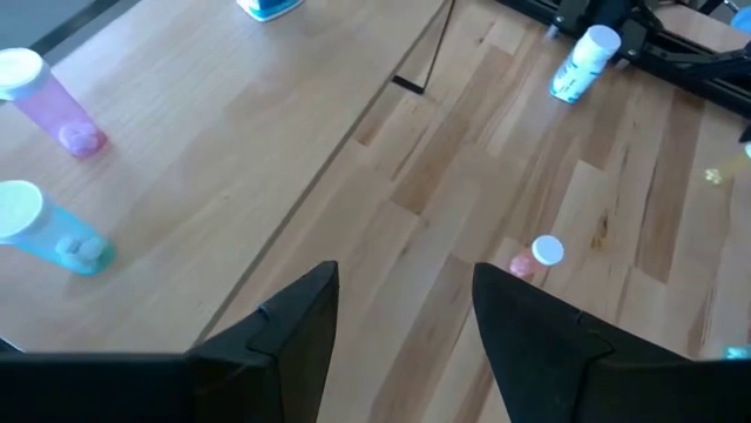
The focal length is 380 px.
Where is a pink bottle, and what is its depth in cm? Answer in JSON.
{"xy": [32, 88], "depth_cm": 18.2}
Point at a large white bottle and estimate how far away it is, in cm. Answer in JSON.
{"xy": [599, 45], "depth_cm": 42.4}
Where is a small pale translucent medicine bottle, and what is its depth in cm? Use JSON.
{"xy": [40, 228], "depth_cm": 15.8}
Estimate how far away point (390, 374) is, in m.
0.344
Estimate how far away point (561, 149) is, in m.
0.460
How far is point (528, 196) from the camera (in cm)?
42.9
